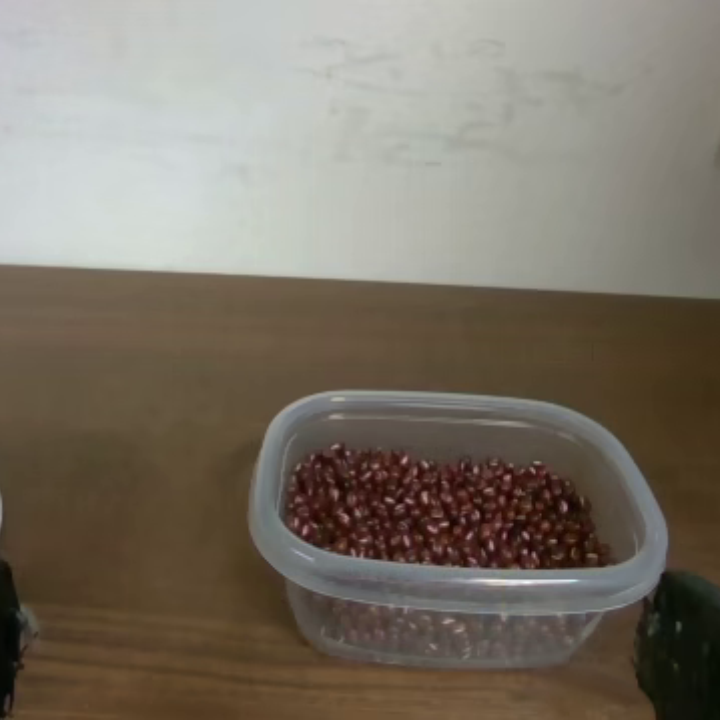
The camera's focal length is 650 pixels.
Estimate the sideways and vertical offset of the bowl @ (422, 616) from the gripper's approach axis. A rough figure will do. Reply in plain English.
The in-plane displacement from the gripper axis to the bowl @ (422, 616) amounts to 3 cm to the right and 11 cm down.
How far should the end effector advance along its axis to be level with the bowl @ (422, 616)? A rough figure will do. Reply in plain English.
The bowl @ (422, 616) lies ahead of the gripper tips, along the gripper axis, by 11 cm.
